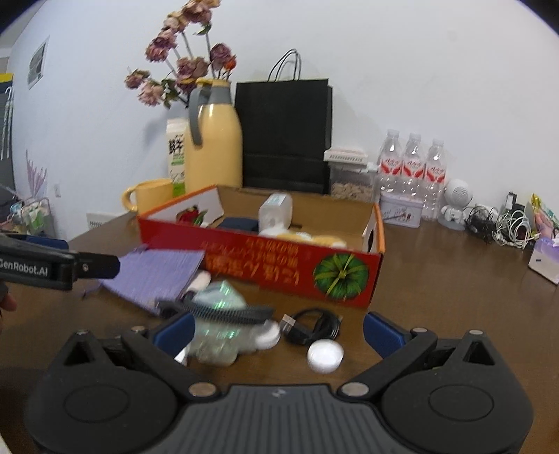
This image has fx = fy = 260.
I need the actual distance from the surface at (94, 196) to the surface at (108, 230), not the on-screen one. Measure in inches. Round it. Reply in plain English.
From the surface at (94, 196) to the surface at (108, 230) it is 33 inches.
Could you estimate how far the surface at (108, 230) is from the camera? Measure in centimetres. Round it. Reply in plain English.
Relative to the camera, the surface at (108, 230) sits at a depth of 48 centimetres.
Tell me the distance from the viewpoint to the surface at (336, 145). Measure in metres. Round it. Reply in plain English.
The distance between the lens and the surface at (336, 145) is 0.66 metres.
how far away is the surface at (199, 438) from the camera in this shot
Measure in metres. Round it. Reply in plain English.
Seen from the camera, the surface at (199, 438) lies at a depth of 0.04 metres.
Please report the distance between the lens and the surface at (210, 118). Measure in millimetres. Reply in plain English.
The camera sees the surface at (210, 118) at a depth of 491 millimetres.
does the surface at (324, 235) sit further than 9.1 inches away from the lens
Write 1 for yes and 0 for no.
1
